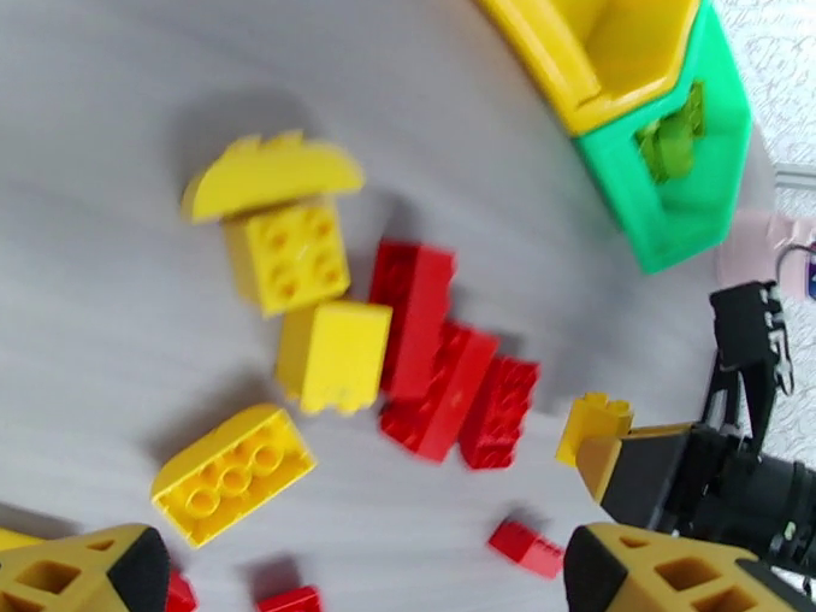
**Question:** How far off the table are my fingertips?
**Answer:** I'd estimate 5.1 inches.

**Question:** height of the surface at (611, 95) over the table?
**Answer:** Its height is 2.0 inches.

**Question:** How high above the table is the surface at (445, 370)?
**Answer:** It's 1.1 inches up.

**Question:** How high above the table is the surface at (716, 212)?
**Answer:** It's 2.8 inches up.

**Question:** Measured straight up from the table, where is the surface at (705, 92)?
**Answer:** Its height is 2.2 inches.

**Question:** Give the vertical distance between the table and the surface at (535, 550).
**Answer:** It's 1.2 inches up.

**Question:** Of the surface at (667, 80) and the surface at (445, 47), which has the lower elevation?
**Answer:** It's the surface at (445, 47).

